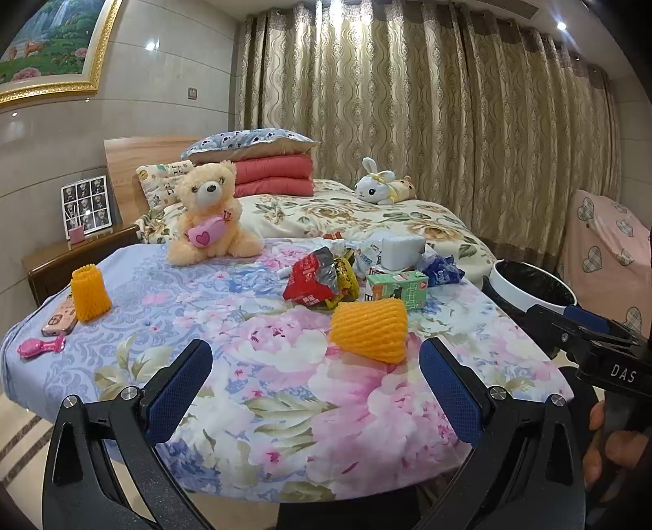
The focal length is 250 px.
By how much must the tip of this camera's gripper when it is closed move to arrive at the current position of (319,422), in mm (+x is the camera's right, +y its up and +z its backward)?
(5, -89, -44)

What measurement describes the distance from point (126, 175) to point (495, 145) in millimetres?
2293

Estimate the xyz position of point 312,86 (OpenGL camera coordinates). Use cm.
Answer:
(-0.4, 134.9, -152.0)

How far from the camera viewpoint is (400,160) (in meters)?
1.547

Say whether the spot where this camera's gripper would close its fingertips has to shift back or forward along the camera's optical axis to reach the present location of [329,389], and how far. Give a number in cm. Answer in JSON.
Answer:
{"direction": "forward", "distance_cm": 7.9}

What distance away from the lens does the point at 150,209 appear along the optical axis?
1.018 metres

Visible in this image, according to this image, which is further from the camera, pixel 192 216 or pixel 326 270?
pixel 192 216

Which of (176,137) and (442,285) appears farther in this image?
(176,137)

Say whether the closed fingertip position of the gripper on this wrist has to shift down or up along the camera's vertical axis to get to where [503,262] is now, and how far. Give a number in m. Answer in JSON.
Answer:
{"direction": "up", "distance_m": 0.045}

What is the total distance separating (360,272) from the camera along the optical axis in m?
0.414

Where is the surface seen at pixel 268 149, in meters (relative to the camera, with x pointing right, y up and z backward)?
(-0.192, 0.507, -0.990)

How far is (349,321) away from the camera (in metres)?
0.239

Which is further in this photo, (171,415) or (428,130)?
(428,130)

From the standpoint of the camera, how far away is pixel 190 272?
442 mm

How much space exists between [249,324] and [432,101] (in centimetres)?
183.0

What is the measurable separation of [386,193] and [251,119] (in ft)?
4.520

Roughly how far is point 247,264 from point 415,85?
173.7 cm

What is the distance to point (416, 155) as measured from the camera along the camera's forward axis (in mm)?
1518

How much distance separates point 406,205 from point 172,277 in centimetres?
84.2

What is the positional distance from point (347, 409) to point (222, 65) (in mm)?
2363

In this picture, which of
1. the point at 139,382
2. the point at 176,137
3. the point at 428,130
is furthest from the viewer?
the point at 428,130

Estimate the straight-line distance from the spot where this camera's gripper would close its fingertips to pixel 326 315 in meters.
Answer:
0.194

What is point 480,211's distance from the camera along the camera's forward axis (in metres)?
1.491

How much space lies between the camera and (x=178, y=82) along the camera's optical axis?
116.7 cm

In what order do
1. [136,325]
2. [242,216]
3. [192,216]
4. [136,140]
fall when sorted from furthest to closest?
[136,140] → [242,216] → [192,216] → [136,325]

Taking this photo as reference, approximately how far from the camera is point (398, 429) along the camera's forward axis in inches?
6.43

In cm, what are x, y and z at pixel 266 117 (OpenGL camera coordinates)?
(-36.2, 117.0, -168.5)
